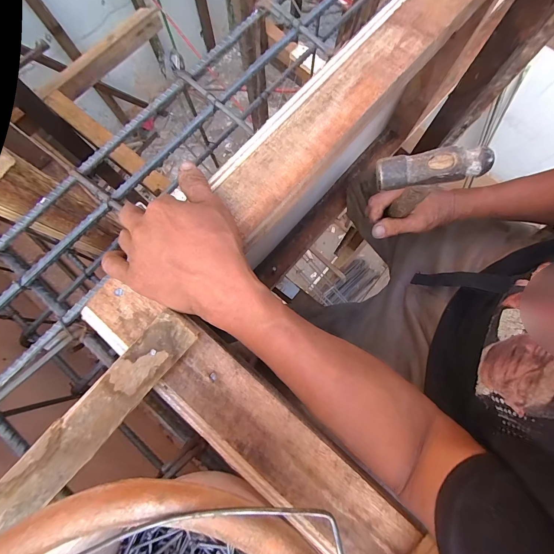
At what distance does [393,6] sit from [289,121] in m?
0.185

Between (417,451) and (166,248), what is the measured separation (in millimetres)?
262

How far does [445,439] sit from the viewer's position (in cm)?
23.5

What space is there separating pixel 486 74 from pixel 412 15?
192 millimetres

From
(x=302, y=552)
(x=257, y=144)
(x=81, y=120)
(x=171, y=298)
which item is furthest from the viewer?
(x=81, y=120)

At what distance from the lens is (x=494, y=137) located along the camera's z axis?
207.2 cm

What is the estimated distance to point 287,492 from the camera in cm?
24.6

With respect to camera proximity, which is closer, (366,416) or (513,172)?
(366,416)

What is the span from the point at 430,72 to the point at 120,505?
726 mm

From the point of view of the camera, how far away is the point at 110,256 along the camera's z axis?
26.4 centimetres

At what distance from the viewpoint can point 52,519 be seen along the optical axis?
0.149 meters

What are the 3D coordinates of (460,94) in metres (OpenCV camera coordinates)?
(0.300, -0.300, 0.488)

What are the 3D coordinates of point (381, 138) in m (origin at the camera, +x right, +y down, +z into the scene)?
(0.247, -0.328, 0.705)

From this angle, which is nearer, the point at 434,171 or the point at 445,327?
the point at 434,171

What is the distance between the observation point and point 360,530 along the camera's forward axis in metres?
0.240

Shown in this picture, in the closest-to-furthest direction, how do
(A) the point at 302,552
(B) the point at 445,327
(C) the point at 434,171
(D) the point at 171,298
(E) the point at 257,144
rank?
(A) the point at 302,552
(C) the point at 434,171
(D) the point at 171,298
(E) the point at 257,144
(B) the point at 445,327

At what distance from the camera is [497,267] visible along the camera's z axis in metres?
0.395

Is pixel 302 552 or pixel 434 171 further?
pixel 434 171

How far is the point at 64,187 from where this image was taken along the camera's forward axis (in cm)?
35.4

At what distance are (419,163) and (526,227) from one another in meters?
0.333

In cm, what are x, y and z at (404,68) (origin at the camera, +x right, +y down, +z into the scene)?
(13.7, -22.5, 32.1)

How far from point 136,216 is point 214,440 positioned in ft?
0.676

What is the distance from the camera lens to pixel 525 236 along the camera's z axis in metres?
0.428
